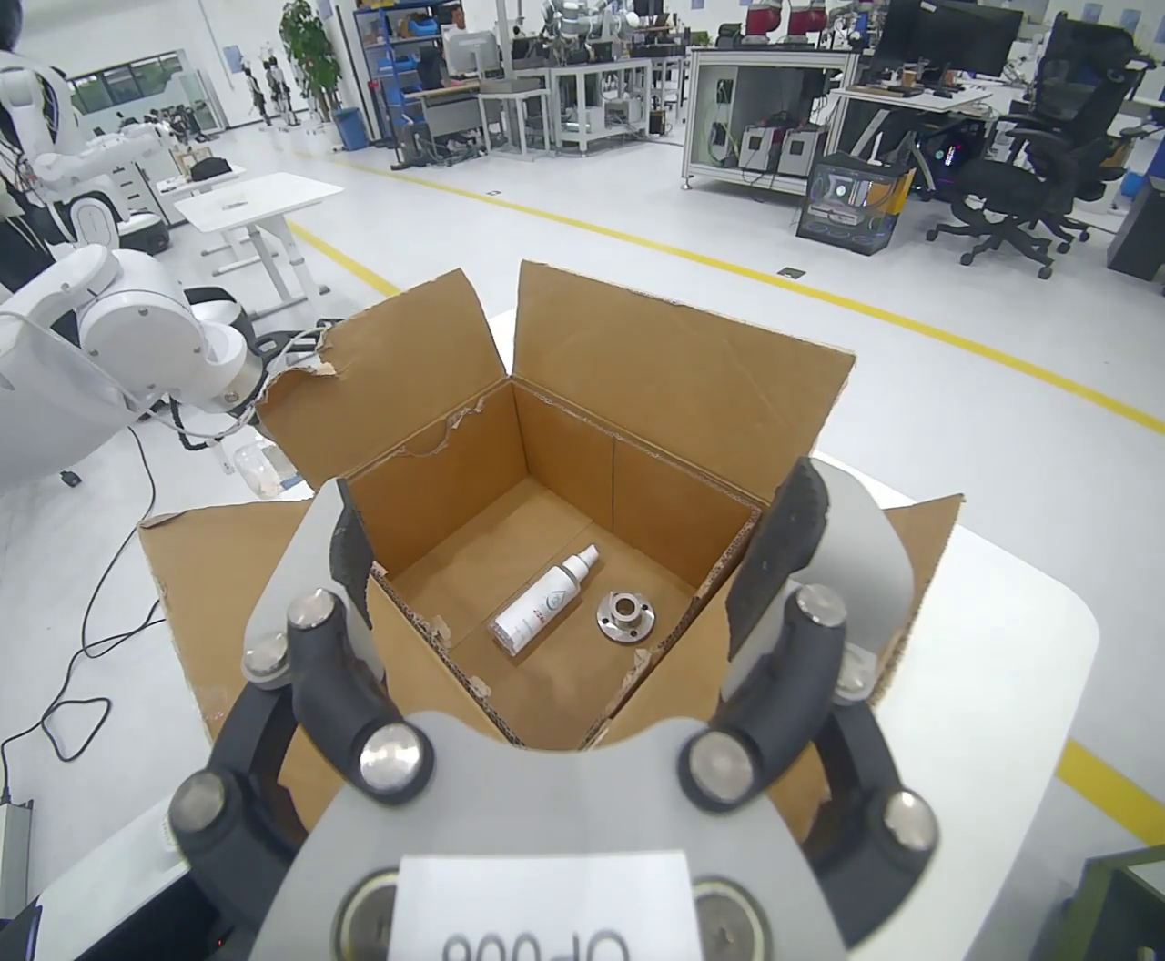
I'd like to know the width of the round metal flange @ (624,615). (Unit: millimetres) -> ~58 millimetres
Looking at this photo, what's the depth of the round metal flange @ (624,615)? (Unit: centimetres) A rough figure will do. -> ~44 centimetres
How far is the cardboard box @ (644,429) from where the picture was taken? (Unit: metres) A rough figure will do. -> ~0.39 metres
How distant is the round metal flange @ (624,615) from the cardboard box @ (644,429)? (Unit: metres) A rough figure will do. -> ~0.19 metres
